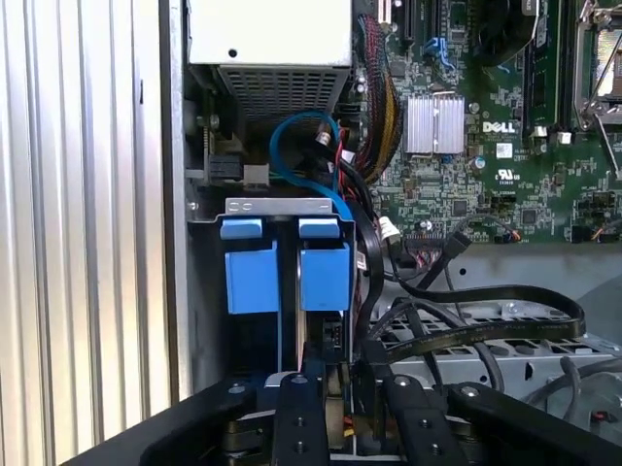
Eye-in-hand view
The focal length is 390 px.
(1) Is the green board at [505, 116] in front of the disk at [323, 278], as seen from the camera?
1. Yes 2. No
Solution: 2
